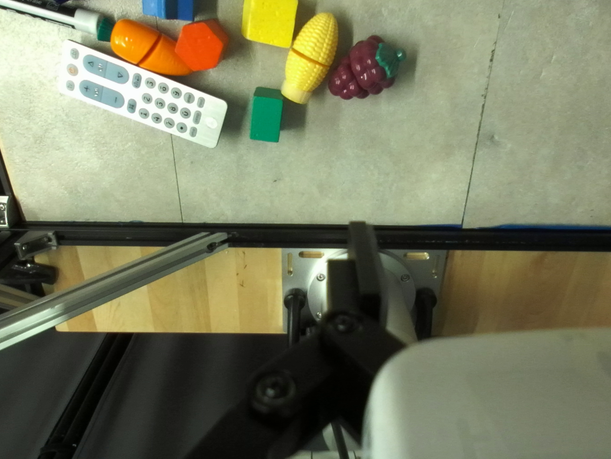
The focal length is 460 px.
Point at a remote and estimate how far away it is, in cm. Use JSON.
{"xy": [115, 86], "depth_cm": 41.8}
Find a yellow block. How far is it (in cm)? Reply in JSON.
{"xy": [269, 8], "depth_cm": 38.2}
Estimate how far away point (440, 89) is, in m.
0.44
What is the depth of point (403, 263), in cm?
53.0
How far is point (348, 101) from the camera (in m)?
0.45
